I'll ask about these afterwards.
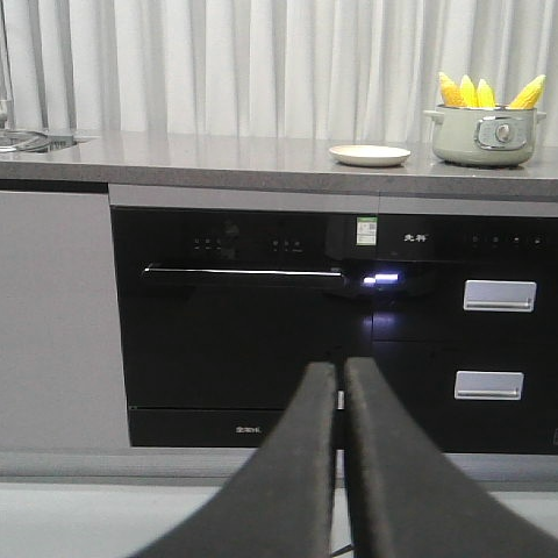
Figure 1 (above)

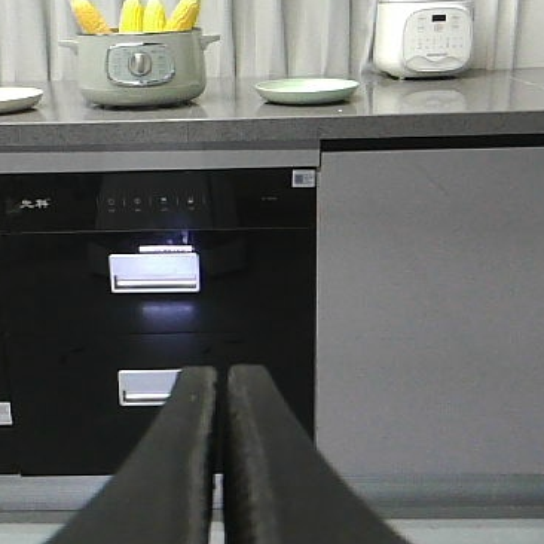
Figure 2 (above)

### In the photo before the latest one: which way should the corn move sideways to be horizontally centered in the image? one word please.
left

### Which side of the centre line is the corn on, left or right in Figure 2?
left

